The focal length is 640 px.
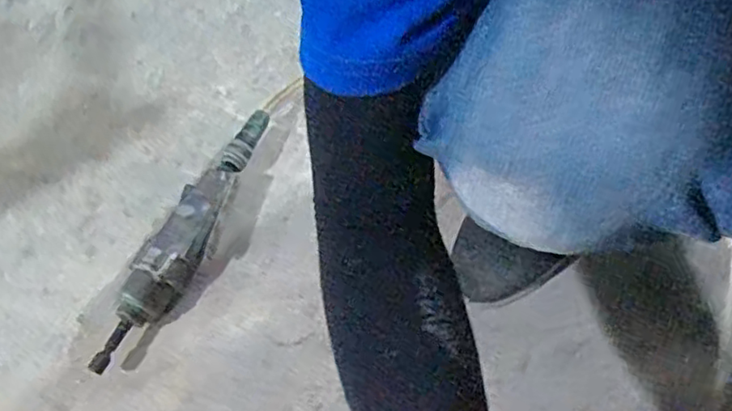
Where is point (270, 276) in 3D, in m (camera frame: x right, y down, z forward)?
(-0.097, 0.072, 0.643)

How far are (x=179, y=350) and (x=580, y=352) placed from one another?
14.47 inches

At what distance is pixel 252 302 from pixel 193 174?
0.601 feet

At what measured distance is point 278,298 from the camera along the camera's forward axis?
2.064ft

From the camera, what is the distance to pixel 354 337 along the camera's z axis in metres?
0.328

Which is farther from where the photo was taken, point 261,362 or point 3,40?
point 3,40

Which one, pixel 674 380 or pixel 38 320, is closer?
pixel 674 380

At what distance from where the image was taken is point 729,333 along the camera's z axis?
1.916 ft

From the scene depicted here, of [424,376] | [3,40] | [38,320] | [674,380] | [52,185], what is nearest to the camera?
[424,376]

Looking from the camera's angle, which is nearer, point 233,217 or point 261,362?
point 261,362

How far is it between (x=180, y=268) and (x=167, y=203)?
0.121 metres

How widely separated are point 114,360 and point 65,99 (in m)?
0.377

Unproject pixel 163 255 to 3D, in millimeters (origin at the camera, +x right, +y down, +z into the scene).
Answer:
(-190, 47, 599)

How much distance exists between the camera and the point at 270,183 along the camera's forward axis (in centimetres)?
70.3

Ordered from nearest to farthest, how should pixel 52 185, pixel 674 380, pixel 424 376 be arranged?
1. pixel 424 376
2. pixel 674 380
3. pixel 52 185

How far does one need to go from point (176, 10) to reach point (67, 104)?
0.650 feet

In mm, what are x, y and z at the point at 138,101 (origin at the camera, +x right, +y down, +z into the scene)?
(-280, -128, 786)

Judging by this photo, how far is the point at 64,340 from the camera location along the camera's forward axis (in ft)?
2.006

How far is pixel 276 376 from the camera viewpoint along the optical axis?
1.919 ft

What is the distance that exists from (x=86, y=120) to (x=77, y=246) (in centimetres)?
17.4

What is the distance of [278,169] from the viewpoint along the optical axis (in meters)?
0.715

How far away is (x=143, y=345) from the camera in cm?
59.8

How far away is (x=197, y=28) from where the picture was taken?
85.0 cm
